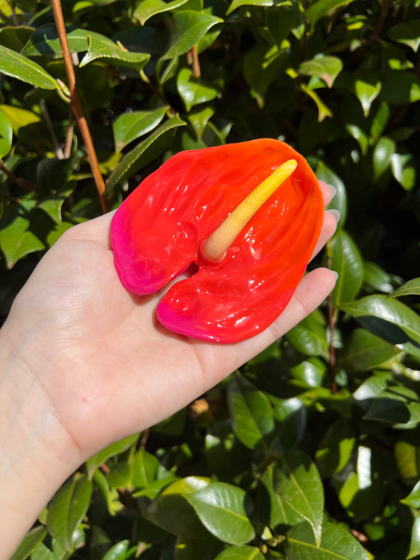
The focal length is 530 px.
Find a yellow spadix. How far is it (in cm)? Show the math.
Location: (244, 213)
Edges: (204, 257), (293, 159)
Apparent size = sqrt((293 - 204)**2 + (257 - 159)**2) = 132 px
Actual size ~ 5.1 cm
Depth = focal length * actual size / apparent size = 530 * 5.1 / 132 = 20.5 cm
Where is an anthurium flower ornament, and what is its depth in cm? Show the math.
Location: (220, 236)
Edges: (136, 293), (311, 171)
Apparent size = sqrt((311 - 136)**2 + (293 - 171)**2) = 213 px
Actual size ~ 8.7 cm
Depth = focal length * actual size / apparent size = 530 * 8.7 / 213 = 21.6 cm
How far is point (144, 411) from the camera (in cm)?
20.0
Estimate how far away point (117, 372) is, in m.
0.200
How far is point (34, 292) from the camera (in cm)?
19.9
